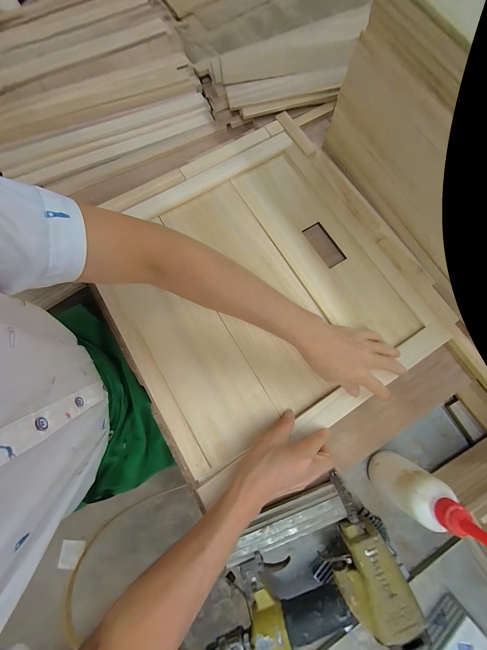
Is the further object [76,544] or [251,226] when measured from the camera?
[76,544]

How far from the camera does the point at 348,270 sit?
38.8cm

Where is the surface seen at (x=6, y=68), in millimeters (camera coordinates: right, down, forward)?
(-491, -531, 451)

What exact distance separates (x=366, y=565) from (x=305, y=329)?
292 mm

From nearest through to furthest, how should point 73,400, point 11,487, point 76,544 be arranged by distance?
1. point 11,487
2. point 73,400
3. point 76,544

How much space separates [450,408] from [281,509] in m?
0.321

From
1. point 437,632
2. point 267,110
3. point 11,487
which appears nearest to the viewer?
point 11,487

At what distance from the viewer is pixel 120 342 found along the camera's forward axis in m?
0.381

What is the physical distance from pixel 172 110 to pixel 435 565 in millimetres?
888

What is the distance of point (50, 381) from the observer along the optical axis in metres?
0.212

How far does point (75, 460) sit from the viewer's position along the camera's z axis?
0.242 metres

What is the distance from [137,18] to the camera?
18.65 inches

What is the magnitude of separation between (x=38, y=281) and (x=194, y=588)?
1.060 ft

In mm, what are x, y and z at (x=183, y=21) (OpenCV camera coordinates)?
(-148, -752, 541)

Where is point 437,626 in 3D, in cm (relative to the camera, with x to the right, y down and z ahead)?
(25.0, 38.8, 28.0)

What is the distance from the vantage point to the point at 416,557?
12.40 inches

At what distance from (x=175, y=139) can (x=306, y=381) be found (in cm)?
54.0

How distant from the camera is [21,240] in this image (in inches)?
5.93

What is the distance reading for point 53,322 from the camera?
0.253 metres

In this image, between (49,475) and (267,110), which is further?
(267,110)

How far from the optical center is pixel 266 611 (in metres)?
0.265

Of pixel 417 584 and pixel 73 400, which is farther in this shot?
pixel 417 584

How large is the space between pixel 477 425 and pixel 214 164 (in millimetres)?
643
